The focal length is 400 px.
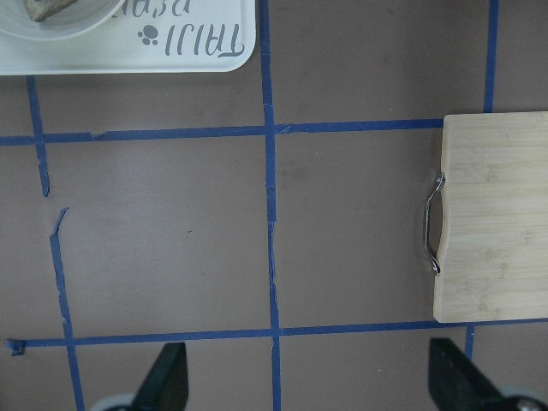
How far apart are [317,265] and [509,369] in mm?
283

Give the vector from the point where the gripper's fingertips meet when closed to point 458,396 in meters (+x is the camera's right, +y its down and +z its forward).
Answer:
(0.044, 0.001, -0.039)

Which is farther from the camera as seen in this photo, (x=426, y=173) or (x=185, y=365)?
(x=426, y=173)

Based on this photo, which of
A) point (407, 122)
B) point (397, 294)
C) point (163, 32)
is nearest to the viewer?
point (163, 32)

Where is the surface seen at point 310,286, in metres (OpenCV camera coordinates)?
(0.041, 0.095, 0.467)

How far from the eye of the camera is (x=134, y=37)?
0.41 meters

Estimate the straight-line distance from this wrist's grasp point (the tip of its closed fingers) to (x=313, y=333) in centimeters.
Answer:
33.6

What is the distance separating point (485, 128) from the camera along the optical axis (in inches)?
16.55

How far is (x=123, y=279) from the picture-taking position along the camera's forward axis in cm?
45.6

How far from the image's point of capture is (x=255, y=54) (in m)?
0.41

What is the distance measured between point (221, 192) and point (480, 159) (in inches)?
11.11

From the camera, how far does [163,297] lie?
0.46 m

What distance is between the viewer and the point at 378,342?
0.48m

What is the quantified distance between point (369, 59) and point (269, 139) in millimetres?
134

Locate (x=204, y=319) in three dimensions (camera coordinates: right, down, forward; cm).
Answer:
(-8.5, 13.5, 47.2)

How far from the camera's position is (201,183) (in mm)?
439

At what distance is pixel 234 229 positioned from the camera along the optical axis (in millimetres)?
451

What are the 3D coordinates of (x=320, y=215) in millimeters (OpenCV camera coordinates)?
(51, 11, 450)

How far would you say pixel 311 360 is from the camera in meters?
0.49

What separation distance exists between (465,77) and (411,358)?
333 mm

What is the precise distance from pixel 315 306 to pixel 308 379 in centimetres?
9.8

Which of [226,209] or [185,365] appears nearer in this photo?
[185,365]

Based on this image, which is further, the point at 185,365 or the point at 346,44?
the point at 346,44

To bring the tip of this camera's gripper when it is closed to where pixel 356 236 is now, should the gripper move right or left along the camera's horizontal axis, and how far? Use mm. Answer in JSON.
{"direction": "right", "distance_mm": 81}

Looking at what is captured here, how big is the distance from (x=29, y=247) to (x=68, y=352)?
13.4cm

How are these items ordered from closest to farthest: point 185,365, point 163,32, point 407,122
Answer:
point 185,365 < point 163,32 < point 407,122

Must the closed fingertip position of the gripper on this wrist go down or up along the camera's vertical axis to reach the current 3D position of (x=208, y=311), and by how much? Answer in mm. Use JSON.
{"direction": "down", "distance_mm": 67}
